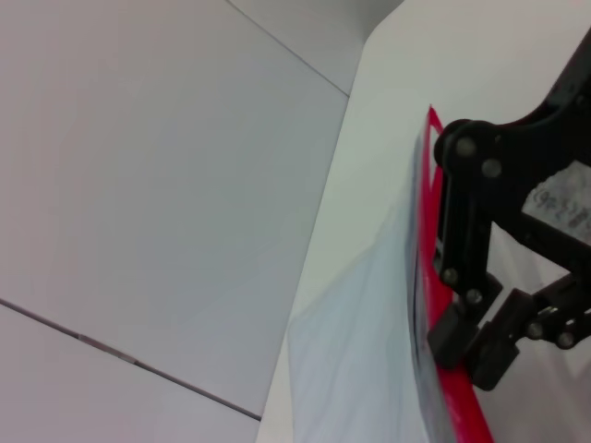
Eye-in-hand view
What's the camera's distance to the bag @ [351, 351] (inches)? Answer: about 15.8 inches
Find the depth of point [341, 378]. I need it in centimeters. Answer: about 39.5 centimeters
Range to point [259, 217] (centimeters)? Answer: about 54.1 centimeters
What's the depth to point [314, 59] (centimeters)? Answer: about 66.5 centimeters
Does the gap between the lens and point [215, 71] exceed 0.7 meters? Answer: no
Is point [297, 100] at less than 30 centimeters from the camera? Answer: no
